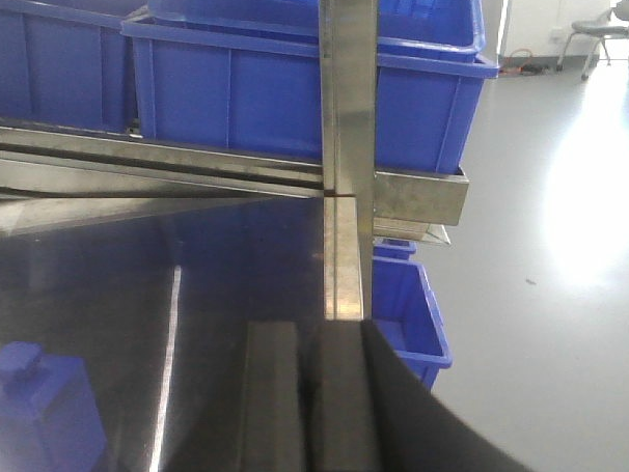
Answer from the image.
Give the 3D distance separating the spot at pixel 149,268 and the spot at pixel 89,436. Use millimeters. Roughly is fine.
232
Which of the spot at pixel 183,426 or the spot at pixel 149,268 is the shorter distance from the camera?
spot at pixel 183,426
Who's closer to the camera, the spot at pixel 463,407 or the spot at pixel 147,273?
spot at pixel 147,273
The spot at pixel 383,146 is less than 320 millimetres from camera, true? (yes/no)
No
